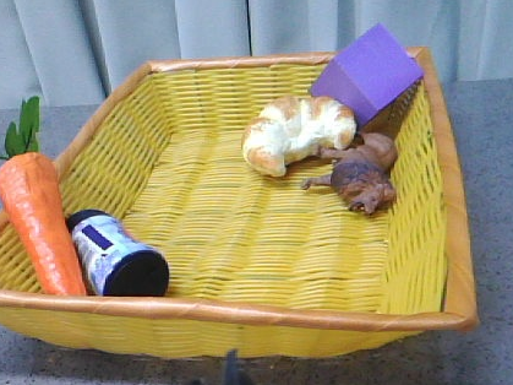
A grasp on the bread roll requires a jaw opening of about 0.055 m.
Looking at the yellow basket and the bread roll, the camera sits closer to the yellow basket.
For the purple block versus the carrot, closer to the camera is the carrot.
The depth of the small dark jar is 0.362 m.
Straight-line distance, the bread roll located at x=298, y=131 to the purple block located at x=374, y=70: 0.079 m.
To fit around the purple block, the fingers should spread 0.069 m.
At full length, the bread roll measures close to 0.094 m.
